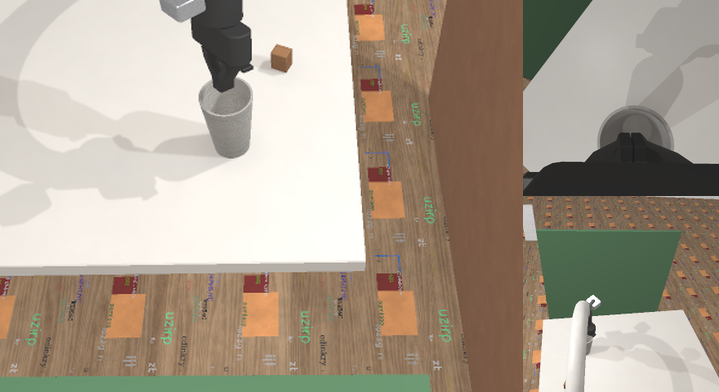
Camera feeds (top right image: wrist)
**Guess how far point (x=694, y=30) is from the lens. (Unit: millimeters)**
The camera is 278 mm from point (x=694, y=30).

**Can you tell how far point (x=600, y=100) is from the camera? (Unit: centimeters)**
29.2 cm or so.

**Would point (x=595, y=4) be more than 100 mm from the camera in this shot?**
yes

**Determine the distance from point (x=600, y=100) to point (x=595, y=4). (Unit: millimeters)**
Around 176 mm.

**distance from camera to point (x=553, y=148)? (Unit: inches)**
Roughly 11.7 in from the viewpoint.

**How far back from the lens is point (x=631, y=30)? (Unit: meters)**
The depth is 0.291 m.

